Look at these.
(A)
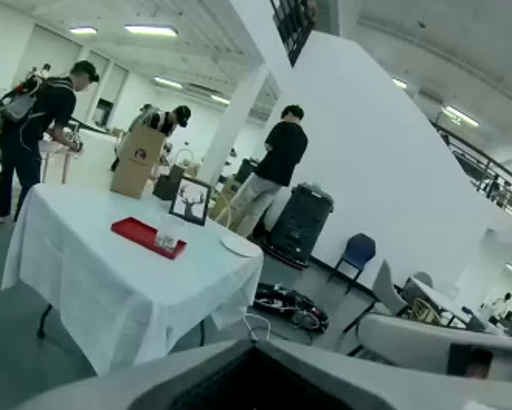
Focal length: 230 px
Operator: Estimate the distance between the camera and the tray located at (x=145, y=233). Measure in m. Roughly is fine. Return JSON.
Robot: {"estimate_m": 0.6}
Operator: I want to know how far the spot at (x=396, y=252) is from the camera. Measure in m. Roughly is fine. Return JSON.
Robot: {"estimate_m": 3.1}
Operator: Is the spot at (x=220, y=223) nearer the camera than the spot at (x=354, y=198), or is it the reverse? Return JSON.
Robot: {"estimate": "spot at (x=220, y=223)"}
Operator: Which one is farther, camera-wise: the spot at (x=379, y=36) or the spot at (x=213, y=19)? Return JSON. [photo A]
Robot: {"estimate": "spot at (x=379, y=36)"}
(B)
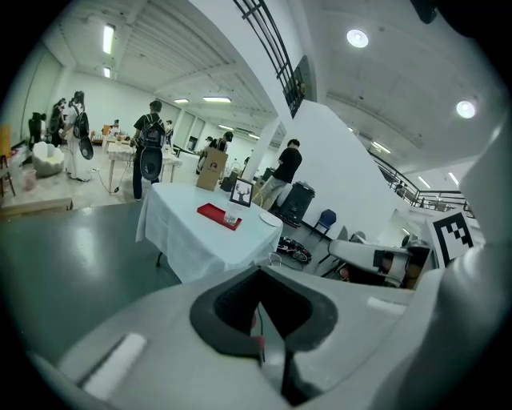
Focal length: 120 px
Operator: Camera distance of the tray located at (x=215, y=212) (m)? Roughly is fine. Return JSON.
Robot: {"estimate_m": 0.6}
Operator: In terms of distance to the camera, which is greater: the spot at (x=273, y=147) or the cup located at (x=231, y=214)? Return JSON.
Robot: {"estimate": "spot at (x=273, y=147)"}
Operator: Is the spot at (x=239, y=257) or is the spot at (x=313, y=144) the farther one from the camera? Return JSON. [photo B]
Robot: {"estimate": "spot at (x=313, y=144)"}
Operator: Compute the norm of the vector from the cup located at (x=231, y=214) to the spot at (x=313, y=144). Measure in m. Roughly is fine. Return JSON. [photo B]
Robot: {"estimate_m": 3.5}
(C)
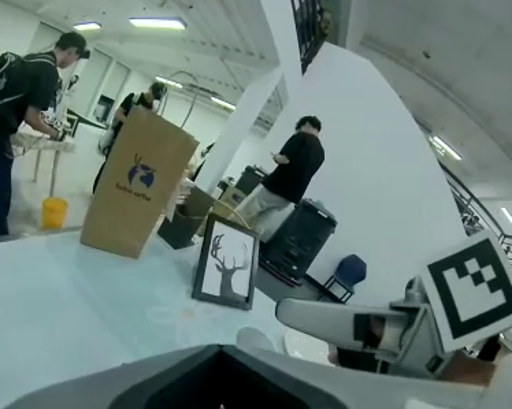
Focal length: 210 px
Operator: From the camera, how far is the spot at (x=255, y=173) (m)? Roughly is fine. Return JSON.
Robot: {"estimate_m": 2.6}
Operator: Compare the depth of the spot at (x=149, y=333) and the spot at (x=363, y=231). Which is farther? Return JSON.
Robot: {"estimate": "spot at (x=363, y=231)"}
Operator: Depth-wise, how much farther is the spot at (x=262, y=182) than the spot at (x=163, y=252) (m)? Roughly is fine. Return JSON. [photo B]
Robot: {"estimate_m": 2.4}
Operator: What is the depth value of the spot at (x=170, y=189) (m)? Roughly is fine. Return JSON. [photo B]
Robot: {"estimate_m": 0.6}
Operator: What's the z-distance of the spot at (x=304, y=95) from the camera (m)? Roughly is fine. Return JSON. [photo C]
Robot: {"estimate_m": 3.2}
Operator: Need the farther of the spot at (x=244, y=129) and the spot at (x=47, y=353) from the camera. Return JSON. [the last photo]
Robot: {"estimate": "spot at (x=244, y=129)"}
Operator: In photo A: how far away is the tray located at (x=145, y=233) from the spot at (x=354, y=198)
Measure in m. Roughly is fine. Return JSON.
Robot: {"estimate_m": 3.2}
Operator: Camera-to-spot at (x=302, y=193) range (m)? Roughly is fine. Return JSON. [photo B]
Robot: {"estimate_m": 2.7}
